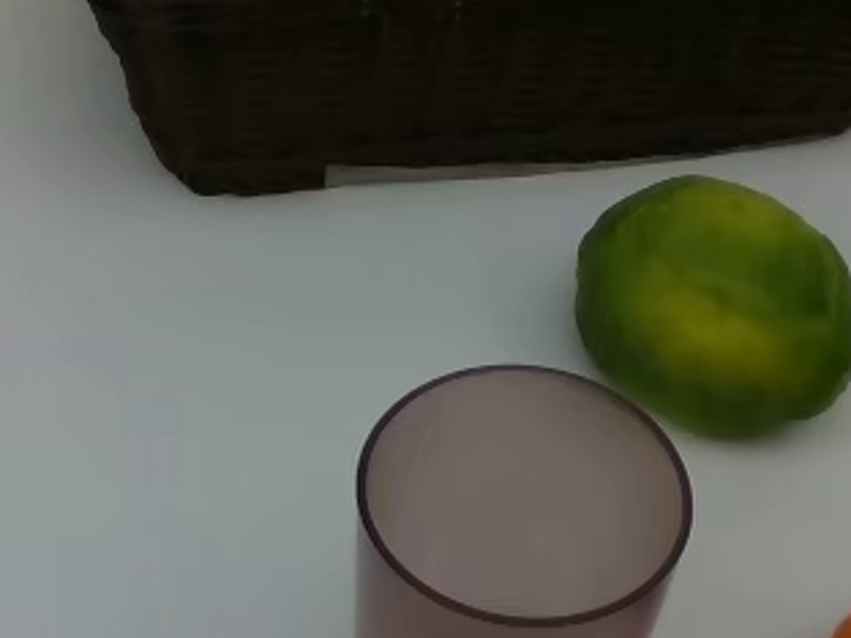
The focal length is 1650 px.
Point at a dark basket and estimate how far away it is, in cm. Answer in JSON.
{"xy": [565, 28], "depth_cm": 47.2}
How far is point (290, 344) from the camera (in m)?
0.48
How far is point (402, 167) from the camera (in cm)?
51.7
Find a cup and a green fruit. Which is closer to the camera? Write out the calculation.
Cup: pixel (525, 494), depth ≈ 35.9 cm
Green fruit: pixel (718, 309), depth ≈ 43.2 cm
Depths: 35.9 < 43.2
Answer: cup
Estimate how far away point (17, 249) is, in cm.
50.2
